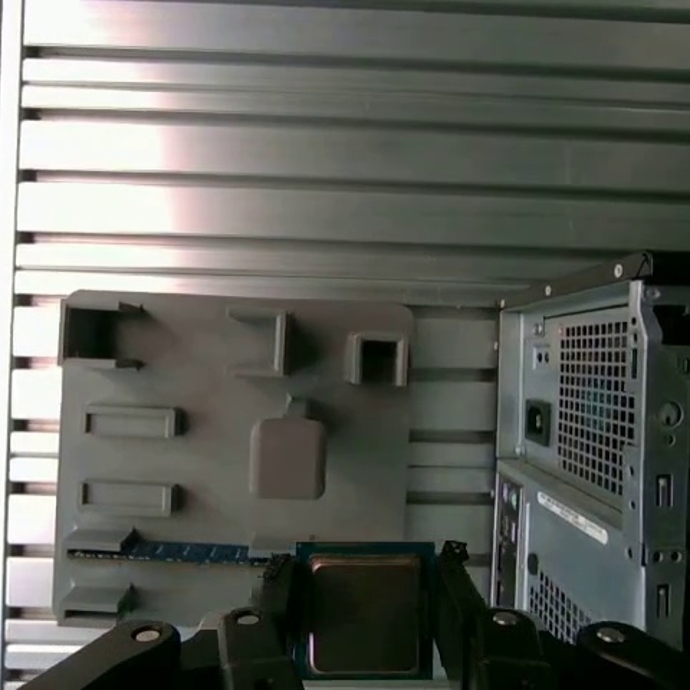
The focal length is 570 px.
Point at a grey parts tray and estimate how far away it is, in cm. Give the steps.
Pixel: (227, 423)
Edge pixels: (61, 457), (406, 467)
Apparent size = sqrt((406 - 61)^2 + (467 - 457)^2) = 345 px
Actual size ≈ 21.6 cm
Distance = focal length * actual size / apparent size = 570 * 21.6 / 345 = 35.7 cm
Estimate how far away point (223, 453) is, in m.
0.357
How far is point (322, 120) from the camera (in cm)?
36.6
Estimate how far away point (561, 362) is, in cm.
30.0
